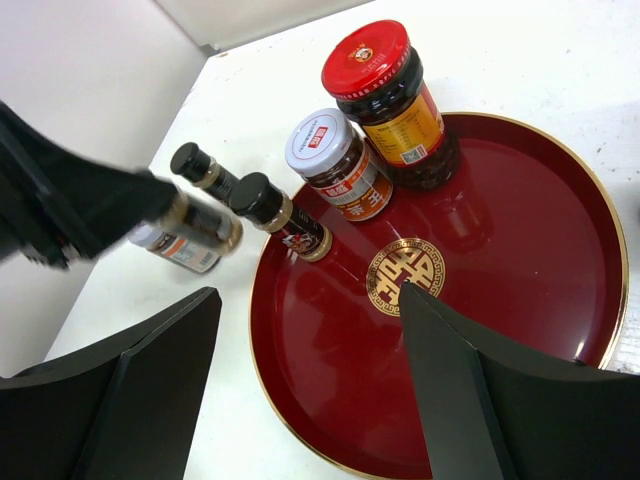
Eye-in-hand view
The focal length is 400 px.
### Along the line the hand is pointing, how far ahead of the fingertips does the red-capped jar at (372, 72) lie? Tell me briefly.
16.5 centimeters more.

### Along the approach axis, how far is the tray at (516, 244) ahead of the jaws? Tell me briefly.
The tray at (516, 244) is 10.4 centimeters ahead.

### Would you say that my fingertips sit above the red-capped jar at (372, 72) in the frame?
No.

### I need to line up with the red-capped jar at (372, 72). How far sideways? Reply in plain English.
Roughly 3.9 centimeters to the right for the red-capped jar at (372, 72).

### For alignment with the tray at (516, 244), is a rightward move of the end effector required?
Yes.

